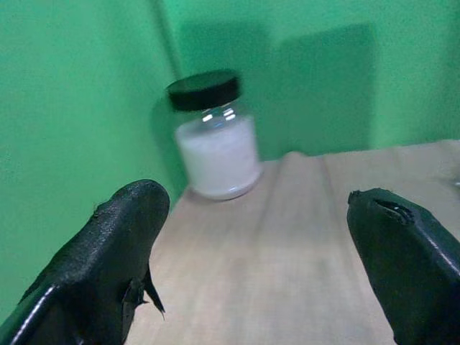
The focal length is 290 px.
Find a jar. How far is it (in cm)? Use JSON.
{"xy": [214, 127], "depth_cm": 37.3}
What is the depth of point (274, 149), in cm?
47.3
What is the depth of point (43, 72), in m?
0.26
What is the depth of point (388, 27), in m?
0.36
